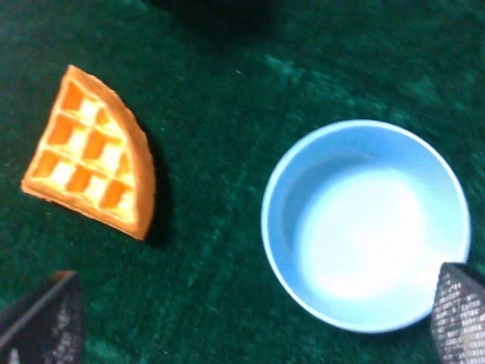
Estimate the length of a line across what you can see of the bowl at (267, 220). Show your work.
Actual span ~ 11.4 cm
Opposite edges: (305, 309), (421, 139)
Span in pixels = sqrt((421 - 305)**2 + (309 - 139)**2) = 206 px
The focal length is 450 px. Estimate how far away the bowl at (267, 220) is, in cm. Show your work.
Depth = focal length * actual span / span in pixels = 450 * 11.4 / 206 = 24.9 cm
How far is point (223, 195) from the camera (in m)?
0.311
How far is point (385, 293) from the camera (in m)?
0.290
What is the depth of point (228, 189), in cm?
31.2
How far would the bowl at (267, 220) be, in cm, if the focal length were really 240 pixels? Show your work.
Depth = focal length * actual span / span in pixels = 240 * 11.4 / 206 = 13.3 cm
